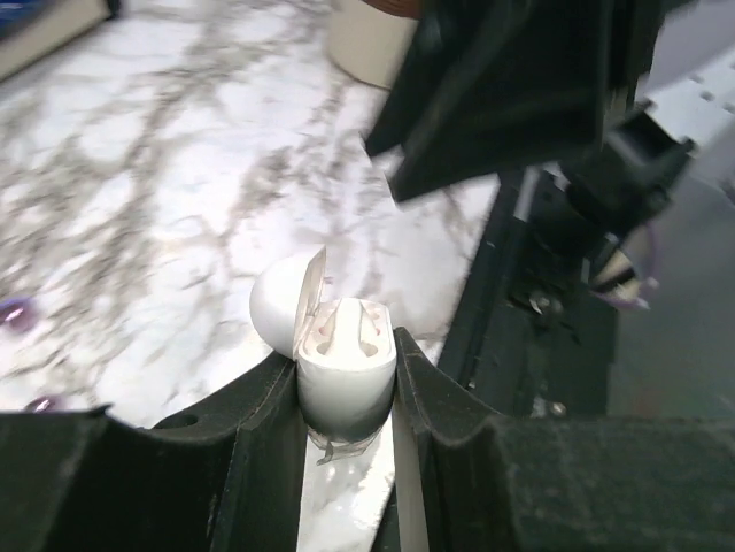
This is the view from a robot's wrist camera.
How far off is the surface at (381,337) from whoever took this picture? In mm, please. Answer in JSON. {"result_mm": 112}
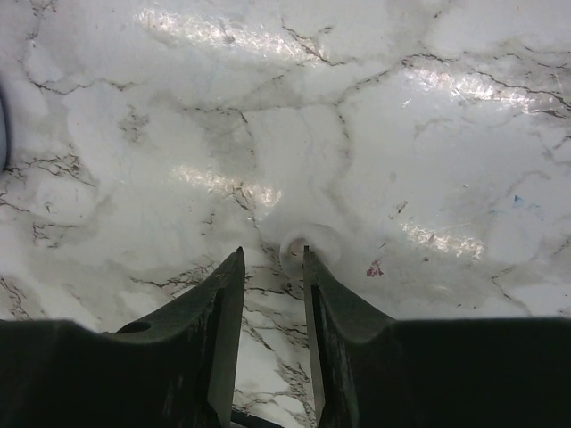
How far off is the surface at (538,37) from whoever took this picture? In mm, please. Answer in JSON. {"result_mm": 124}
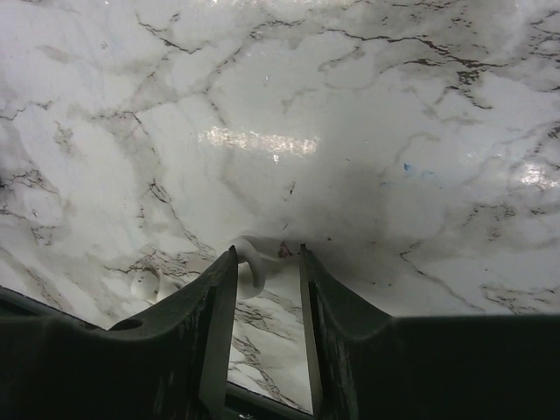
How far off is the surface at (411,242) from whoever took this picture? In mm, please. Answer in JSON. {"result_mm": 131}
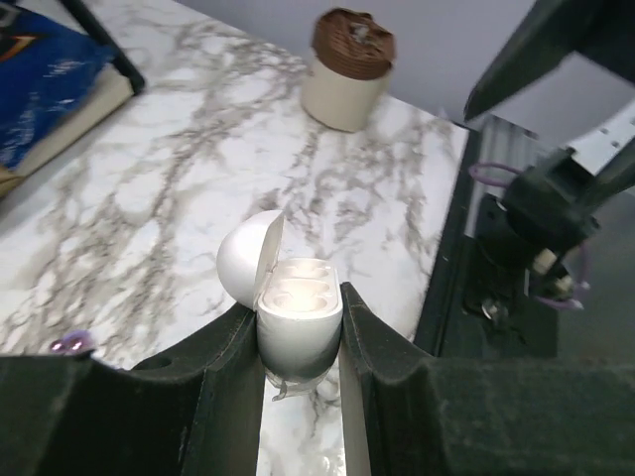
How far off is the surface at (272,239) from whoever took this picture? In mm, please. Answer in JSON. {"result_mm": 120}
